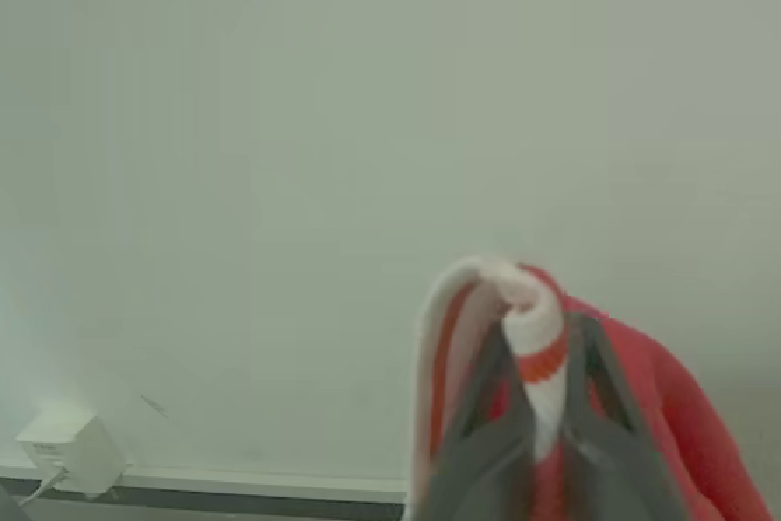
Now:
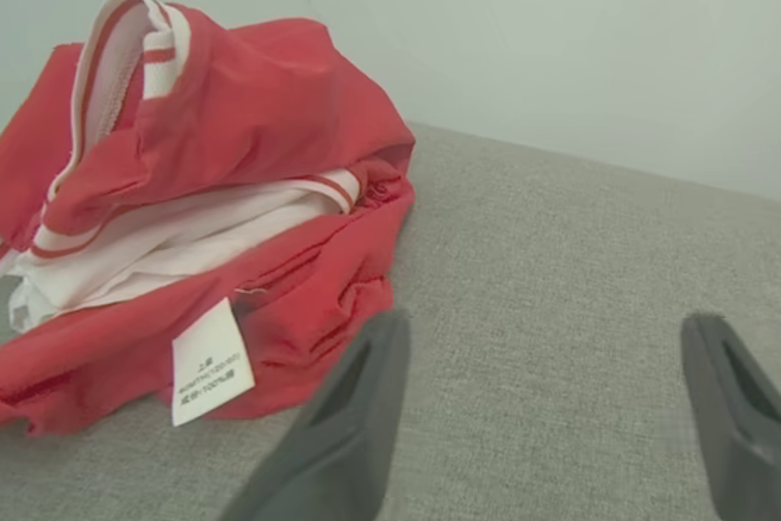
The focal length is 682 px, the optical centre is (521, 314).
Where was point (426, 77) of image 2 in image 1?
[668, 284]
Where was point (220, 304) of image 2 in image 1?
out of view
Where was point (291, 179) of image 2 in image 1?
out of view
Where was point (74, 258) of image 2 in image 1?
out of view
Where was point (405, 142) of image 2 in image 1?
out of view
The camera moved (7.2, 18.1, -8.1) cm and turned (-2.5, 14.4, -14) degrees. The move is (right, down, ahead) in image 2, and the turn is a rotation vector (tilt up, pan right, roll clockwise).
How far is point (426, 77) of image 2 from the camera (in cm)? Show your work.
Match in image 1: (668, 284)
Lens distortion: small
Corrected for the turn = (668, 284) rotated by (2.5, -14.4, 14) degrees = (503, 270)
Parallax in y = 270 − 77 = 193 px
Pixels from centre = 270 − 314 = -44 px
Depth = (focal length × move down − pixels from centre × move ahead) ÷ parallax = (682 × 18.1 − (-44) × (-8.1)) ÷ 193 = (12344.2 − 356.4) ÷ 193 = 11987.8 ÷ 193 = 62.1 cm
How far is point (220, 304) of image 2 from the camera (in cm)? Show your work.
Match in image 1: out of view, so can't triangulate
Estimated depth ≈ 21.1 cm
